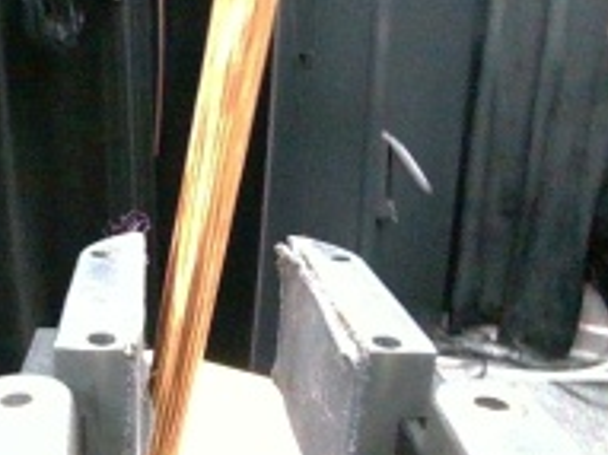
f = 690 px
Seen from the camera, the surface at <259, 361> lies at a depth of 1.57 meters.
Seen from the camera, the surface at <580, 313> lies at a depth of 2.11 meters.
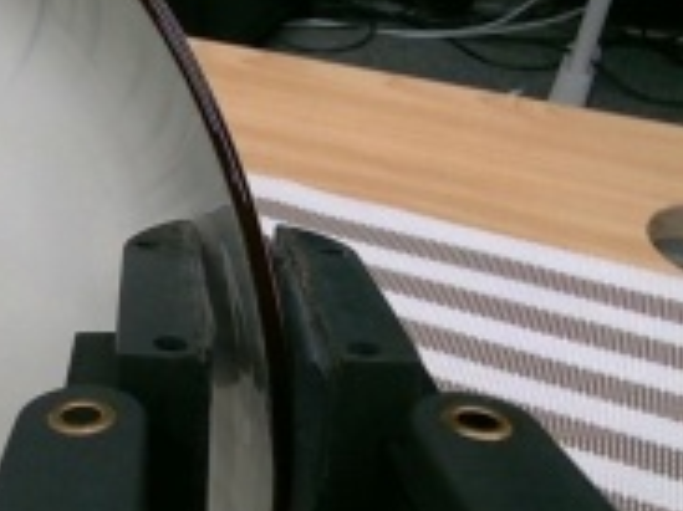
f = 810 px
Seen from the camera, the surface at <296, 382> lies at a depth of 0.09 meters.
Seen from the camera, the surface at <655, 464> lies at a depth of 0.25 meters.
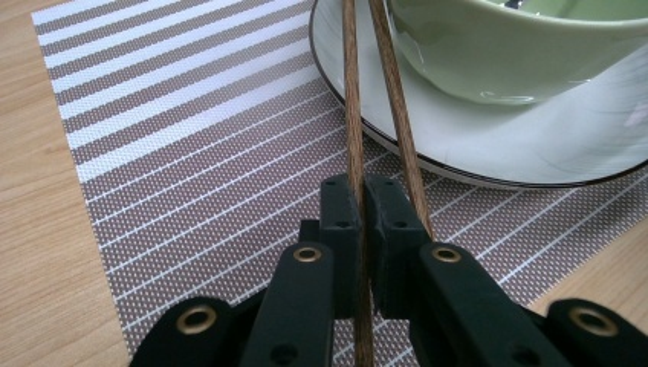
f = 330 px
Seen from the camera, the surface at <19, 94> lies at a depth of 0.19 meters.
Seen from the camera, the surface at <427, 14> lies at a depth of 0.12 meters.
